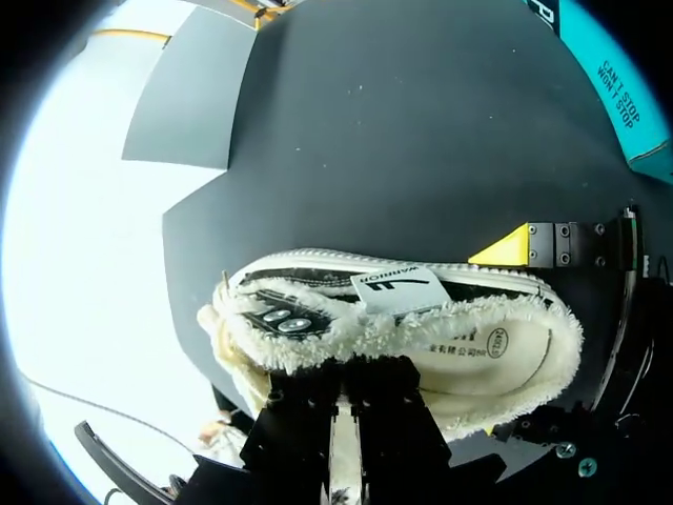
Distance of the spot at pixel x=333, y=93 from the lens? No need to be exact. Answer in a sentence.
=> The image puts the spot at pixel x=333, y=93 at a depth of 15 cm.
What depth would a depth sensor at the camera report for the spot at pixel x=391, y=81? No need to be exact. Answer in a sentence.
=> Along the camera's viewing axis, the spot at pixel x=391, y=81 is 12 cm out.
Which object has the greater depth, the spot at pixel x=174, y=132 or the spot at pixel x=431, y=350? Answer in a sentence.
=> Of the spot at pixel x=174, y=132 and the spot at pixel x=431, y=350, the one farther from the camera is the spot at pixel x=174, y=132.
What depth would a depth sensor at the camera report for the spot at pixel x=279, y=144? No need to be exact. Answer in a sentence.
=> The z-distance from the camera to the spot at pixel x=279, y=144 is 18 cm.
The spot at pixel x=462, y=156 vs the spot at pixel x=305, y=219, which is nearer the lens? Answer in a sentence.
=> Of the spot at pixel x=462, y=156 and the spot at pixel x=305, y=219, the one in front from the camera's view is the spot at pixel x=462, y=156.
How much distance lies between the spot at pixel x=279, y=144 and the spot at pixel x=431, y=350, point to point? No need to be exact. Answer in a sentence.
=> In the real scene, the spot at pixel x=279, y=144 and the spot at pixel x=431, y=350 are separated by 21 cm, point to point.
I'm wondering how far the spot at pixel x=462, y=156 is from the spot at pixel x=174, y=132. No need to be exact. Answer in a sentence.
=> The direct distance between the spot at pixel x=174, y=132 and the spot at pixel x=462, y=156 works out to 27 cm.
